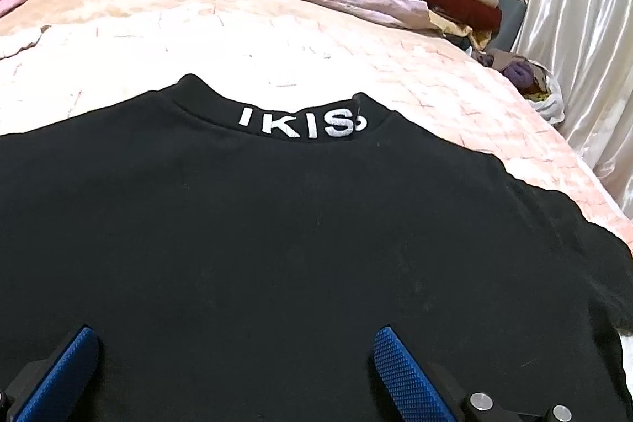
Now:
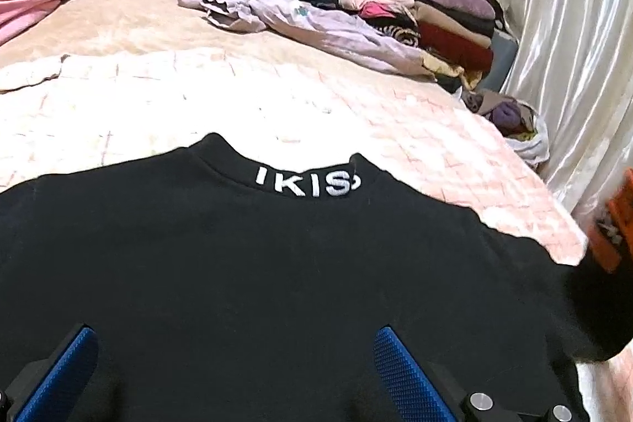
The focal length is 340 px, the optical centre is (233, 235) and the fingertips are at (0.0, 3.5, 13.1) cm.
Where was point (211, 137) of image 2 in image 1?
[187, 79]
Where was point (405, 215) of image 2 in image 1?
[422, 161]
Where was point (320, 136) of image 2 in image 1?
[319, 80]
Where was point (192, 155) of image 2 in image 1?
[163, 99]
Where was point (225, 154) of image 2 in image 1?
[203, 96]
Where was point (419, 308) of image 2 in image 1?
[445, 269]
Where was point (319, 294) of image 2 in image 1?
[320, 253]
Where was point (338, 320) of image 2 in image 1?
[344, 286]
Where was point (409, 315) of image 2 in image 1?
[433, 278]
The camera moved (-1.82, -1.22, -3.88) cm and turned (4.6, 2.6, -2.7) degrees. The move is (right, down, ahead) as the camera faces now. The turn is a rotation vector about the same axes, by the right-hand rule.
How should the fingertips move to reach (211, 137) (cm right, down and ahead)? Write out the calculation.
Match in image 1: (187, 79)
Lens distortion: too large to triangulate
Depth ≈ 24.5 cm
Right of the camera ≈ -1.6 cm
Down from the camera ≈ -7.3 cm
From the fingertips = (right, down, depth) - fingertips = (-1.6, -7.3, 24.5) - (0.0, 3.5, 13.1) = (-1.6, -10.8, 11.4) cm
Is that point where the fingertips would close? no
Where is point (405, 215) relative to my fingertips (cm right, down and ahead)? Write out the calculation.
Match in image 1: (422, 161)
Lens distortion: too large to triangulate
Depth ≈ 24.4 cm
Right of the camera ≈ 13.6 cm
Down from the camera ≈ -1.5 cm
From the fingertips = (right, down, depth) - fingertips = (13.6, -1.5, 24.4) - (0.0, 3.5, 13.1) = (13.6, -5.0, 11.3) cm
Is that point where the fingertips would close? no
